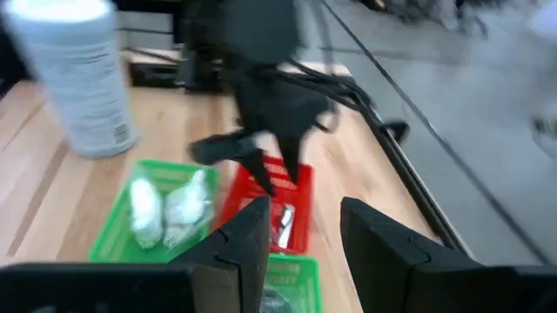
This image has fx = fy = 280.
* **jaw alignment to the green basket at [117, 249]:** Left by 203 millimeters; down by 163 millimeters
* **required fingertip move to reach the white canister:** Left by 259 millimeters; up by 80 millimeters; forward by 254 millimeters
* **the red basket at [292, 195] from gripper fingertips:** 357 millimeters
* **depth of the green basket at [117, 249]:** 333 millimeters
